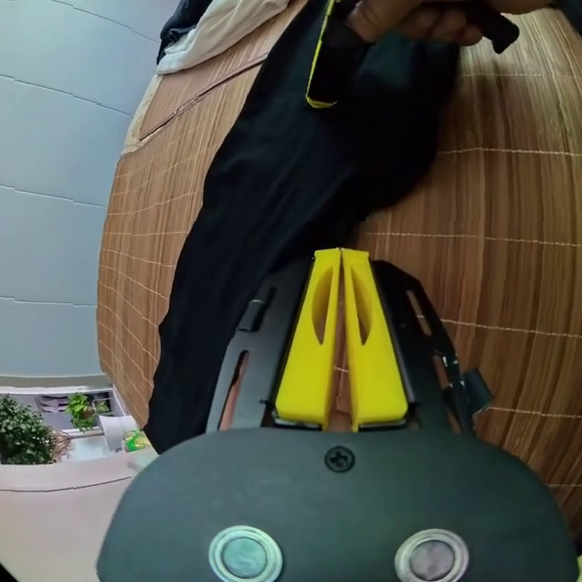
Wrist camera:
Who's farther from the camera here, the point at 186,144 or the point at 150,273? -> The point at 150,273
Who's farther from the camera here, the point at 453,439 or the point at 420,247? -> The point at 420,247
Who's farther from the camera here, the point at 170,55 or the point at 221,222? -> The point at 170,55
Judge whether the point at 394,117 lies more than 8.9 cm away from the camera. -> Yes
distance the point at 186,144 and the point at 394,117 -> About 51 cm
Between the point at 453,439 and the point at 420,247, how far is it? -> About 19 cm
